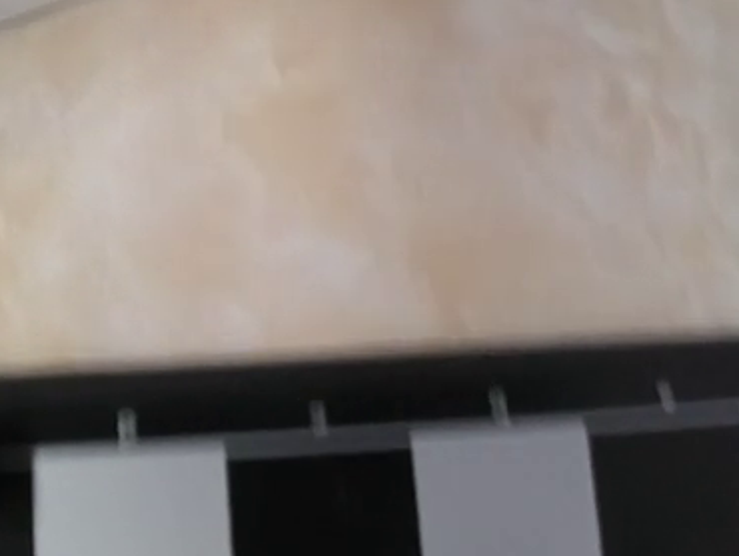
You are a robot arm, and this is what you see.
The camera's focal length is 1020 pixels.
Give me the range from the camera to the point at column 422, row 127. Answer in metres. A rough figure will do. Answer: 0.21 metres
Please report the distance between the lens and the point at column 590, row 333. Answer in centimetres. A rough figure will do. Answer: 20 centimetres
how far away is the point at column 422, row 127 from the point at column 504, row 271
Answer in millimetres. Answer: 34 millimetres
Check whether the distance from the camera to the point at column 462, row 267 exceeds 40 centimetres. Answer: no
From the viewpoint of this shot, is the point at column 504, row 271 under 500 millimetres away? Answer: yes
